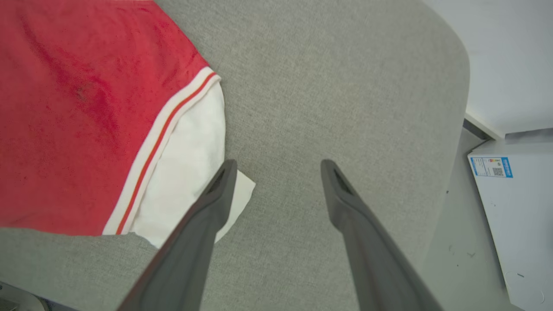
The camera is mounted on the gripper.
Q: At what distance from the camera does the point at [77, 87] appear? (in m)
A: I'd estimate 0.166 m.
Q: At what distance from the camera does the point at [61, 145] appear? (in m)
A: I'd estimate 0.163 m.
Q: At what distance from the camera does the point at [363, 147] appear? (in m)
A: I'd estimate 0.238 m.
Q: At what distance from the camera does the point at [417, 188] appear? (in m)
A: I'd estimate 0.257 m.
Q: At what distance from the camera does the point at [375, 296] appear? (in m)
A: I'd estimate 0.054 m.
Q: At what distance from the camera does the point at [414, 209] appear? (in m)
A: I'd estimate 0.255 m.
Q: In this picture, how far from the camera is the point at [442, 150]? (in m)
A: Approximately 0.274 m.
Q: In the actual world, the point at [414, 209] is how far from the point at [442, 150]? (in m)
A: I'd say 0.092 m.
